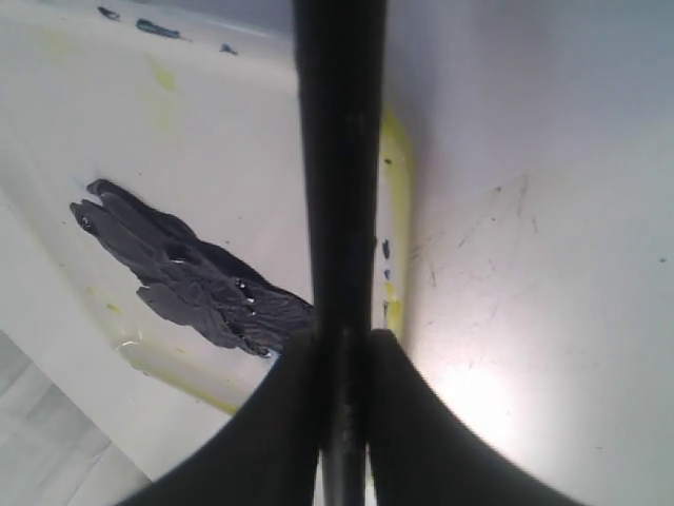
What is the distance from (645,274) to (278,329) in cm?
14.3

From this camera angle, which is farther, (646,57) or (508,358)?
(508,358)

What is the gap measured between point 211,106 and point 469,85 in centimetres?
7.3

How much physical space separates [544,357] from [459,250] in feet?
0.148

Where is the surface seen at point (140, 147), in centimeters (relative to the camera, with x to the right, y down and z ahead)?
(-6.6, -2.8, 17.6)

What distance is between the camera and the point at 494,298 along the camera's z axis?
146 millimetres

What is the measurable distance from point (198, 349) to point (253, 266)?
125mm

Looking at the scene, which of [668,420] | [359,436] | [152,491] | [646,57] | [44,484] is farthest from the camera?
[44,484]

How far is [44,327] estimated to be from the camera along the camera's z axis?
0.457 metres

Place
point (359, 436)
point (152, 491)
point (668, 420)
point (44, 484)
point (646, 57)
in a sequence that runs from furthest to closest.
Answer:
point (44, 484) > point (668, 420) > point (359, 436) > point (646, 57) > point (152, 491)

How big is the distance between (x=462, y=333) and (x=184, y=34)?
117 mm

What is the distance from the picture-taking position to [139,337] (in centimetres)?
32.8

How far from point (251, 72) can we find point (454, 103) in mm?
48

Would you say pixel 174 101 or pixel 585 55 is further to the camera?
pixel 174 101

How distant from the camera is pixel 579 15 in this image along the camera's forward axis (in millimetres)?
87

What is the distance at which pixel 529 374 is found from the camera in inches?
6.42

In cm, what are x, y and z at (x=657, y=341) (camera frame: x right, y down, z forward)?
(7.8, 2.7, 12.8)

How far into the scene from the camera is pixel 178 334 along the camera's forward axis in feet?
0.955

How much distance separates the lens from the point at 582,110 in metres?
0.097

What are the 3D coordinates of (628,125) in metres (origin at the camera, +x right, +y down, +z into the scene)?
(0.053, -0.019, 0.096)

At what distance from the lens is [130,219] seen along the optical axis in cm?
21.4

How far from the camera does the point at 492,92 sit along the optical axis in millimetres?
103

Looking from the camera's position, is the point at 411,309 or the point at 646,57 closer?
the point at 646,57
